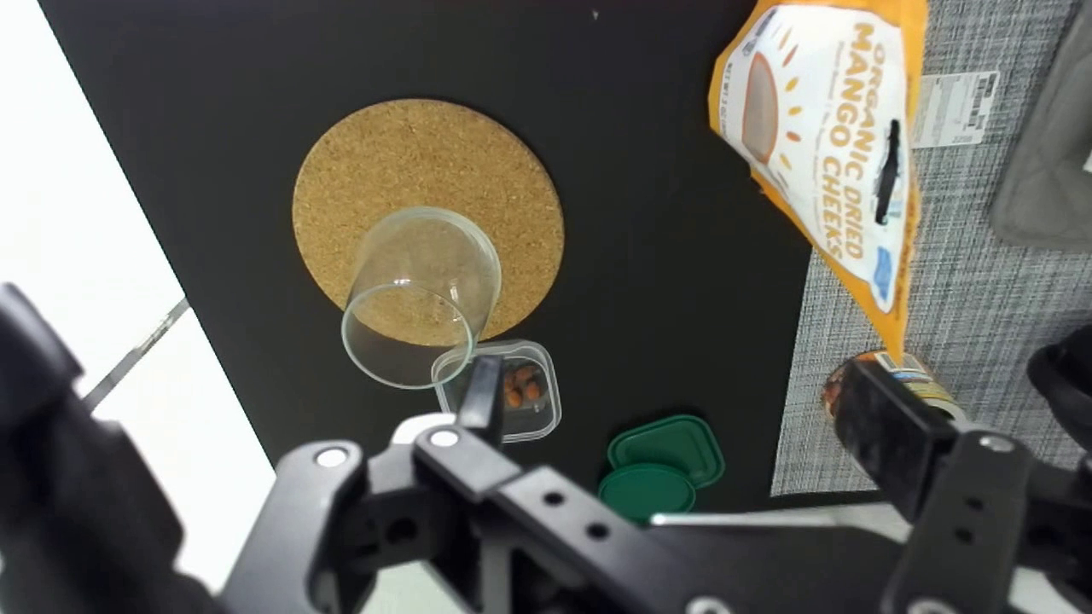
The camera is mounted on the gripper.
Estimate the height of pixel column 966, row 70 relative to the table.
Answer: 0mm
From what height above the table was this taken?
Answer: 394mm
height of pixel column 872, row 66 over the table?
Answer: 133mm
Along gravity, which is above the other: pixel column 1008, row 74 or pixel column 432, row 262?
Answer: pixel column 432, row 262
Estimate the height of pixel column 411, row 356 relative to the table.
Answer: 30mm
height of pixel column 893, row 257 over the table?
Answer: 164mm
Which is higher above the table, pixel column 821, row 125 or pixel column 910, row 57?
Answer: pixel column 910, row 57
